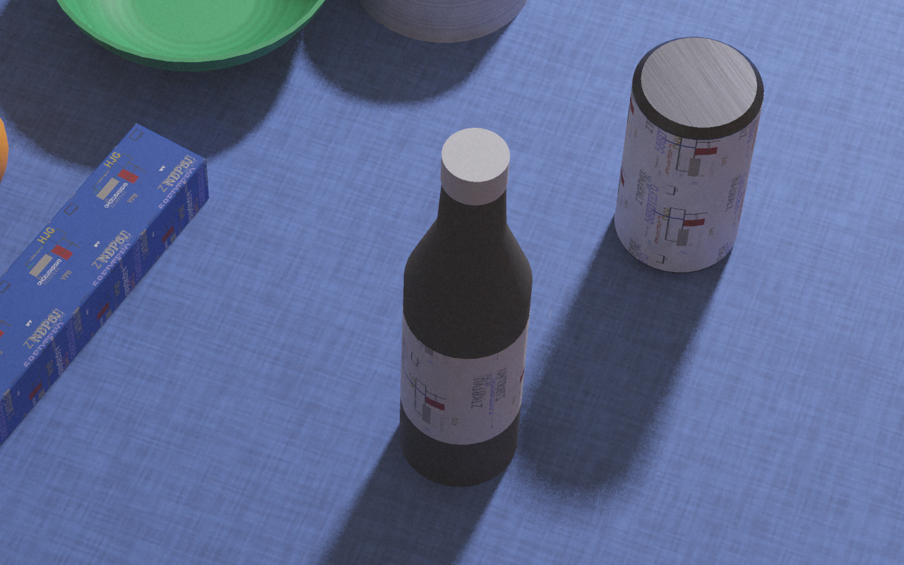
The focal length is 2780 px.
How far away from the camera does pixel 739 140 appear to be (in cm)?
138.0

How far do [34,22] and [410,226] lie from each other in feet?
0.826

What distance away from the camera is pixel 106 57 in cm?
153.9

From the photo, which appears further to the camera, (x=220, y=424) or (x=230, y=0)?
(x=230, y=0)

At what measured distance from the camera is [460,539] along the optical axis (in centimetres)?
136.8

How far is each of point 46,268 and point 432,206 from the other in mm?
212

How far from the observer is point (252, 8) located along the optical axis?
155.8cm

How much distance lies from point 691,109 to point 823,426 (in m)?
0.179

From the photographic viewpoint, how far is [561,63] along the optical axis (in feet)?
5.074

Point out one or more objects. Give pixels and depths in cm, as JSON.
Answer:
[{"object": "bottle", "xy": [465, 323], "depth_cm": 127.0}]

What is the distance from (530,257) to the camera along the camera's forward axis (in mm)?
1469

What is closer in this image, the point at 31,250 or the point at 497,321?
the point at 497,321

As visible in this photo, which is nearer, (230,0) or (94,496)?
(94,496)

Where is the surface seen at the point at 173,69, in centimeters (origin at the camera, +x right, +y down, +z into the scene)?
(-15.0, -11.5, 149.7)

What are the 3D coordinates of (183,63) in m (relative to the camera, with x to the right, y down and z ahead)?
(-0.144, -0.117, 1.484)

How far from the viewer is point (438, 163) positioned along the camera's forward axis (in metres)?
1.503

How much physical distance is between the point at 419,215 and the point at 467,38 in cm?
12.5

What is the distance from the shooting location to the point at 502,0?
1.541 metres
